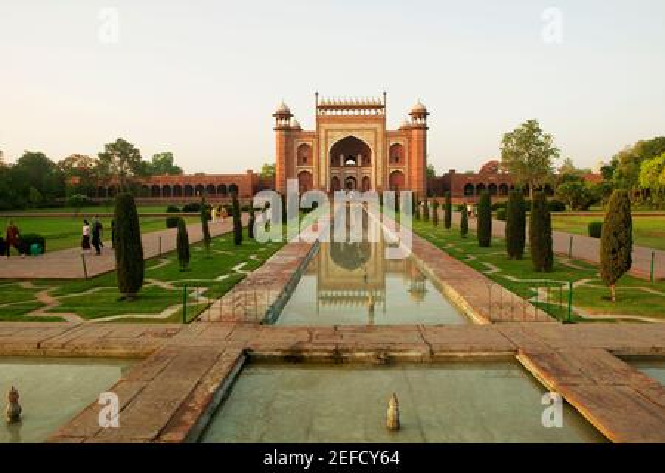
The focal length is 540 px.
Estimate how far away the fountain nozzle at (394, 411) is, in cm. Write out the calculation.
Edge pixels: (392, 393), (395, 431)
Physical size ~ 26.6 cm
Apparent size = sqrt((395 - 392)**2 + (431 - 393)**2) = 38 px
Distance = focal length * physical size / apparent size = 540 * 26.6 / 38 = 378.0 cm
